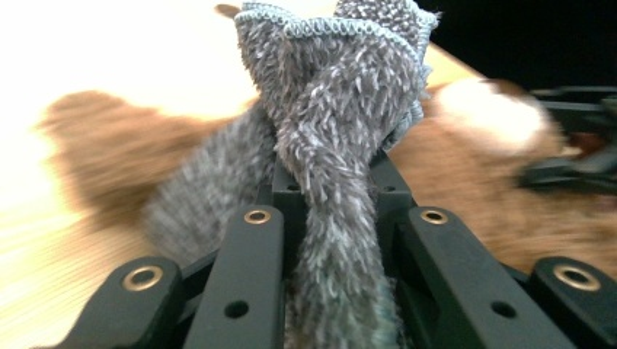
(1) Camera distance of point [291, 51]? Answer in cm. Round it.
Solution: About 10 centimetres
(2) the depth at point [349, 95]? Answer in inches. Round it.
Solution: About 4 inches
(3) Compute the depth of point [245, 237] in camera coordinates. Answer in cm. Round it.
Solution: About 7 centimetres
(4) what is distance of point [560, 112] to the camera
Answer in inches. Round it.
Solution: About 10 inches
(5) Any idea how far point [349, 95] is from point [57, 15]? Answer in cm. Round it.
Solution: About 37 centimetres
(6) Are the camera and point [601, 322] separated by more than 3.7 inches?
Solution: No
